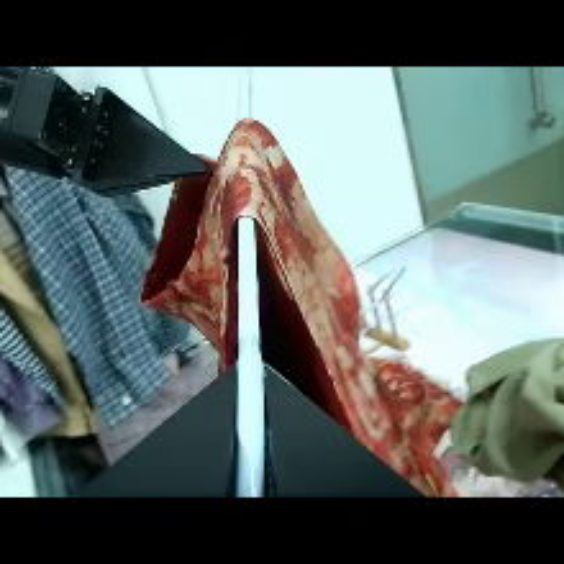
From the viewpoint of this photo, the surface at (142, 314) is 1152 mm away.
Seen from the camera, the surface at (498, 411) lies at a depth of 710 mm.
Of the surface at (370, 116) and the surface at (80, 452), the one farther from the camera is the surface at (370, 116).
